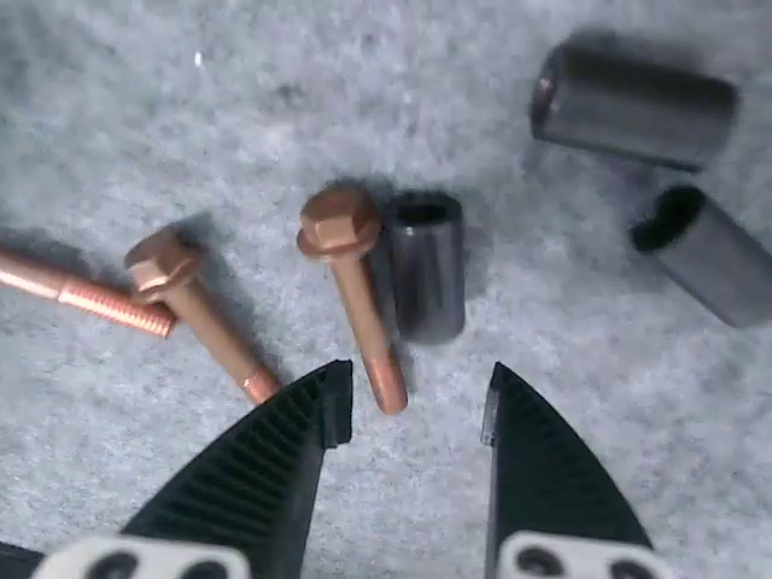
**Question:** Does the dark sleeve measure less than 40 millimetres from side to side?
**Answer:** Yes

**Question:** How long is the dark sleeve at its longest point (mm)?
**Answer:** 38

